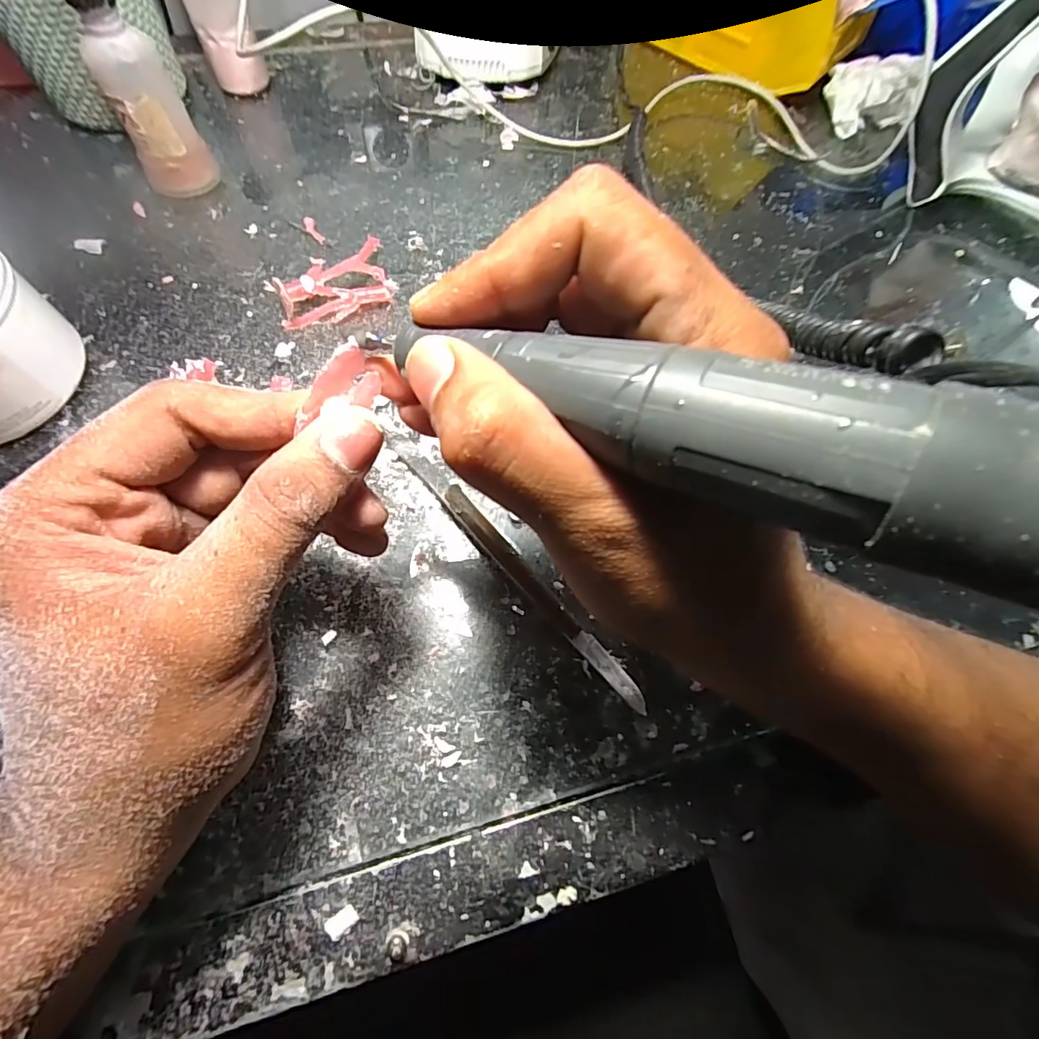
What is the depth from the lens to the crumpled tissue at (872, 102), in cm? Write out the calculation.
Edges: (822, 90), (918, 90)
Physical span across the view ≈ 7.2 cm
Apparent span = 918 - 822 = 96 px
Focal length ≈ 490 px
Distance from the camera = focal length · physical span / apparent span = 490 · 7.2 / 96 = 36.8 cm
